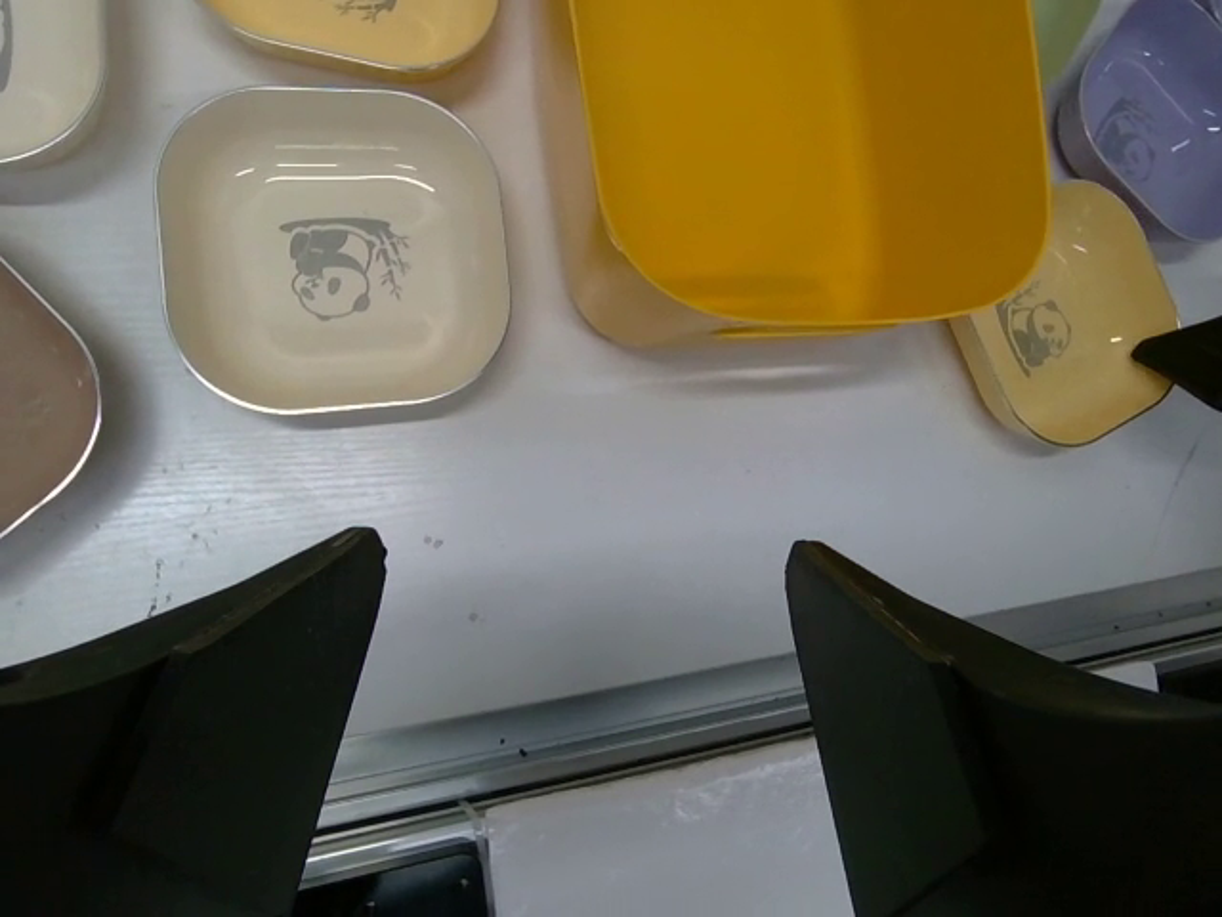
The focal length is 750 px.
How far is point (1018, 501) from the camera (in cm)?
44.5
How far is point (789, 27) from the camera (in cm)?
42.9
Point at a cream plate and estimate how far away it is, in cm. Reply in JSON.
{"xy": [52, 39], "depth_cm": 33.0}
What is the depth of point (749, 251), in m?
0.41
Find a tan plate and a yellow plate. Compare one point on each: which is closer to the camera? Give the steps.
Tan plate: at (1051, 352), depth ~ 45.9 cm
Yellow plate: at (401, 39), depth ~ 36.9 cm
Depths: 36.9 < 45.9
Answer: yellow plate
